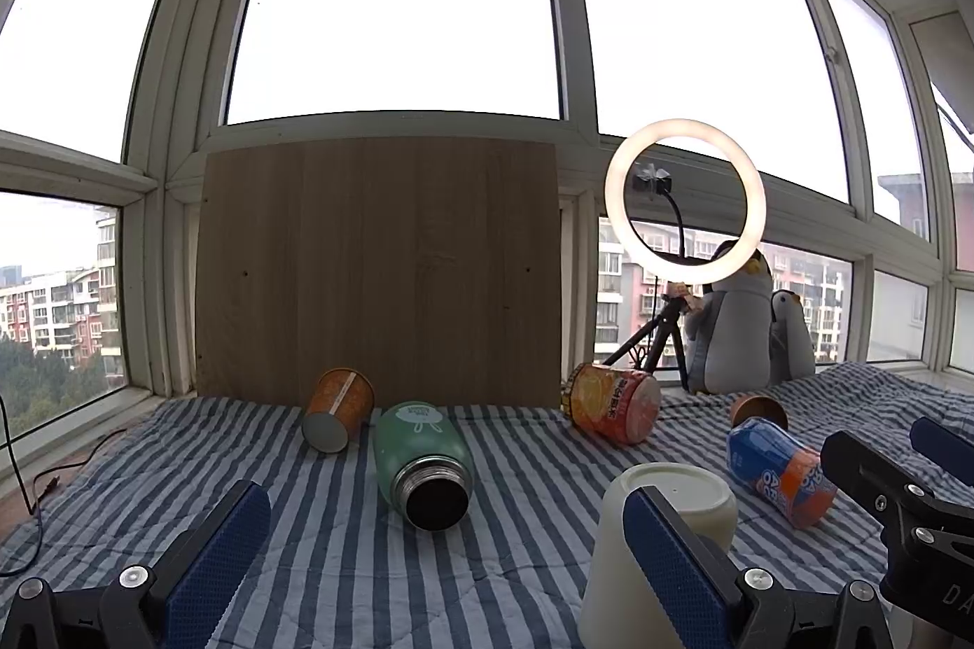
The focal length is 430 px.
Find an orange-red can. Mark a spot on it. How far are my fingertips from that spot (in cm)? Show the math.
Where the fingertips would meet: pixel (446, 469), depth ~ 13.1 cm
Orange-red can: pixel (342, 402), depth ~ 43.6 cm
Forward = object depth - fingertip depth = 43.6 - 13.1 = 30.5 cm
Right of the fingertips ~ -10.8 cm
Down from the fingertips ~ 1.3 cm
Distance = sqrt(forward**2 + right**2 + down**2) = sqrt(30.5**2 + (-10.8)**2 + 1.3**2) = 32.4 cm
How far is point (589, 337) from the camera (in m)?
0.679
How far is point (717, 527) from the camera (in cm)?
15.1
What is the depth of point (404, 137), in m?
0.570
